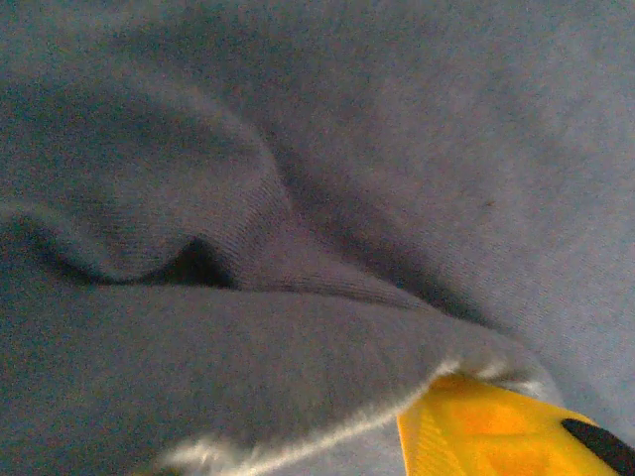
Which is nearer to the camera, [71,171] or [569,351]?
[71,171]

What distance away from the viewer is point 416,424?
7.8 cm

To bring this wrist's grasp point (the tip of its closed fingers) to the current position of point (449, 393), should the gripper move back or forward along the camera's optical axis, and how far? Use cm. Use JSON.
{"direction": "back", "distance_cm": 2.0}

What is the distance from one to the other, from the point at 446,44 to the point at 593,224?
0.067 m

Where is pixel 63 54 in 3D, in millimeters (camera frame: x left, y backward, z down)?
(50, -75, -36)

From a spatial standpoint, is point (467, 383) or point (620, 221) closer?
point (467, 383)

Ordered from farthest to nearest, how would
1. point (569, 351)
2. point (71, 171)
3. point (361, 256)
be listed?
point (569, 351)
point (361, 256)
point (71, 171)

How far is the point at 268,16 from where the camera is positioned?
0.272ft

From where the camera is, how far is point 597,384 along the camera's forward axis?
0.410ft

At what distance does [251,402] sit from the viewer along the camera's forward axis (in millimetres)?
72

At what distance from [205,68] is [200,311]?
5.3cm

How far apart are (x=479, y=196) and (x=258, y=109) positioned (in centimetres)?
6.1

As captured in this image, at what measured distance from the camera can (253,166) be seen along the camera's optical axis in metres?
0.084

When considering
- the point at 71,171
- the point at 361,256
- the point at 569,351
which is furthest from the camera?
the point at 569,351

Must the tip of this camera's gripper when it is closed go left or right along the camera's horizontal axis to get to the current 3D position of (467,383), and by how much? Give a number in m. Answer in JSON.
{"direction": "right", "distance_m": 0.028}

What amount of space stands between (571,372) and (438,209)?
0.233 ft

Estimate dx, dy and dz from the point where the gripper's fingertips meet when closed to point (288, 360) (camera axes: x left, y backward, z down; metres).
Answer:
(0.007, 0.017, -0.011)

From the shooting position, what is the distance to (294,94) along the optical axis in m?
0.092

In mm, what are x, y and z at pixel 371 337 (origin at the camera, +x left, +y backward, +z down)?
(-12, -85, 22)

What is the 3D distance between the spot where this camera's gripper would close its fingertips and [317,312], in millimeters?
19

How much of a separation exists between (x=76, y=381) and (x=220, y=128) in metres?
0.055

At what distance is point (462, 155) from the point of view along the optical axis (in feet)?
0.333

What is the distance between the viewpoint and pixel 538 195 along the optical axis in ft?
0.353

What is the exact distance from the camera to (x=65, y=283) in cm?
7.8

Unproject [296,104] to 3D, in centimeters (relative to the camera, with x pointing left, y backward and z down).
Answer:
(0.5, -9.2, -3.1)

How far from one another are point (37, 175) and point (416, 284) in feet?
0.286
